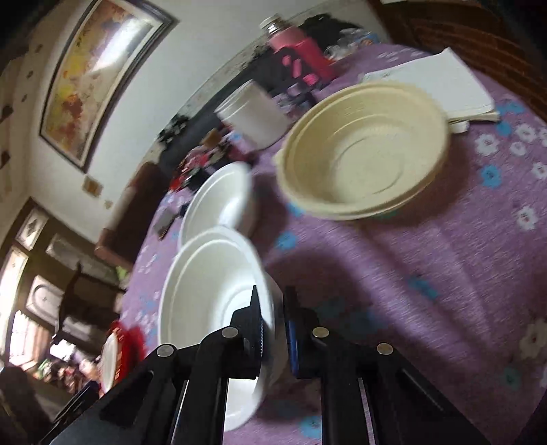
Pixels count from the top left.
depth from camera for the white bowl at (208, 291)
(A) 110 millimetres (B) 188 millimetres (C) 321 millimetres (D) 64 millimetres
B
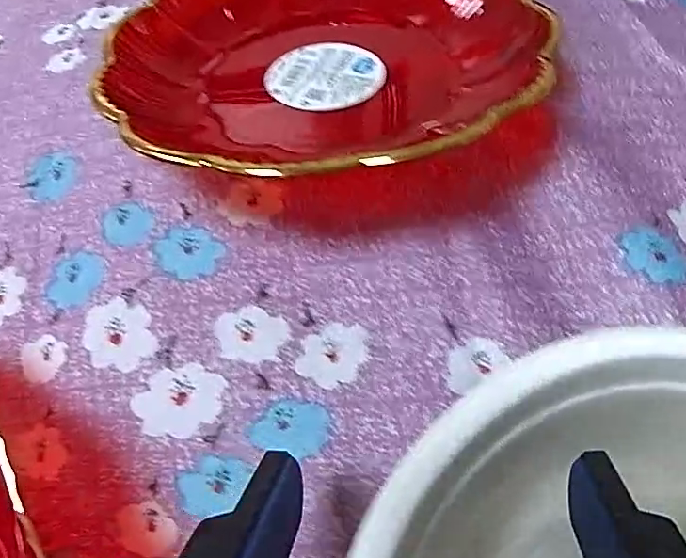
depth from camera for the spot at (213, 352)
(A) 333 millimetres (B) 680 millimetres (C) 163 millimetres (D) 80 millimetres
C
